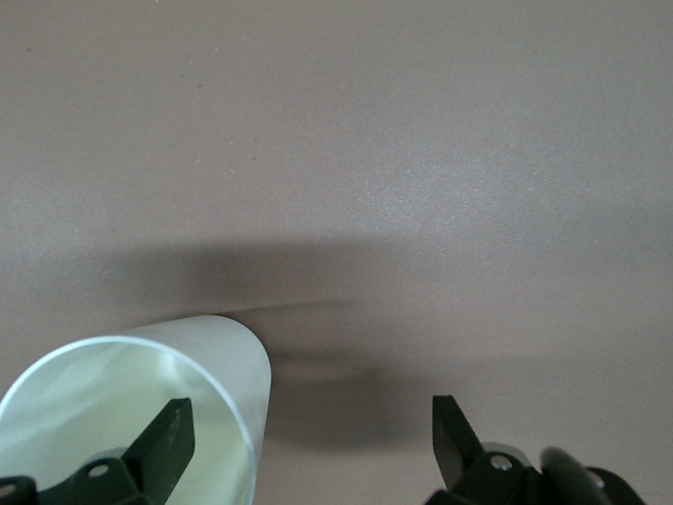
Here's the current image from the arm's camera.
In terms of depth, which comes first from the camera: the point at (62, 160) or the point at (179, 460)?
The point at (179, 460).
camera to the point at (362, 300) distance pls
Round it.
Approx. 19 cm.
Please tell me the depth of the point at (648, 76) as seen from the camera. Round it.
Approx. 18 cm.
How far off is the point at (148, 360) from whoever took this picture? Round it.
Approx. 19 cm.
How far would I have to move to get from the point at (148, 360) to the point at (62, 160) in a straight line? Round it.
Approx. 10 cm.
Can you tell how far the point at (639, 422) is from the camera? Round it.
Approx. 19 cm.
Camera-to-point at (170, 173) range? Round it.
Approx. 19 cm.
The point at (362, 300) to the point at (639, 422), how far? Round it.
Approx. 14 cm.
